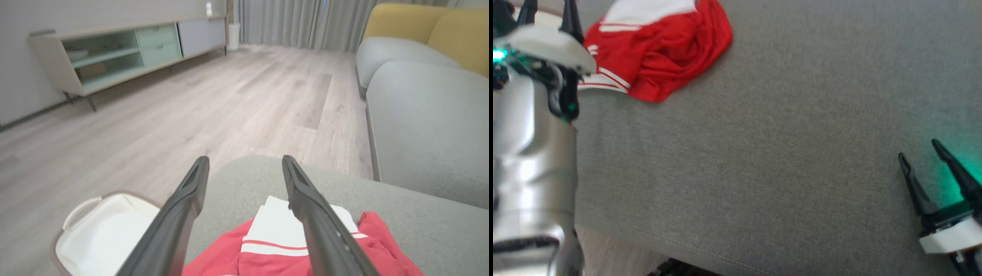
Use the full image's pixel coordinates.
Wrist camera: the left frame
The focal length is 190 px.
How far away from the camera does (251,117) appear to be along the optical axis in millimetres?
1293

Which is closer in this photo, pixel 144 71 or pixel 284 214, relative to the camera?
pixel 284 214

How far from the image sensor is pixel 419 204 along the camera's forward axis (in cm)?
29.5

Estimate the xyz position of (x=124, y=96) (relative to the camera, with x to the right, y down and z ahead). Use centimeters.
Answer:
(-104.2, -43.1, 158.8)

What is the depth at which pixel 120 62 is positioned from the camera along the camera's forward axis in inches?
64.12

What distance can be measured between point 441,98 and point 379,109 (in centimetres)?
28.4

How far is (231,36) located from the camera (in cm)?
281.4

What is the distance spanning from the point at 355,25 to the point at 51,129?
378.4cm

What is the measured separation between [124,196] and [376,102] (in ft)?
4.082

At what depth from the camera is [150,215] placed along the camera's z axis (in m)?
0.574

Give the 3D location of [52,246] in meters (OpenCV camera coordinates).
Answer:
(-0.486, 0.252, 0.438)

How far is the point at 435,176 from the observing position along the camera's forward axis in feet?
1.429

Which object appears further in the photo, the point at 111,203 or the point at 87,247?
the point at 111,203

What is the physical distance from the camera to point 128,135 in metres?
1.130

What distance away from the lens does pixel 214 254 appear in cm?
20.6

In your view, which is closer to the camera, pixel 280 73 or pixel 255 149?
pixel 255 149

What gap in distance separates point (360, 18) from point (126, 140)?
345.4 cm
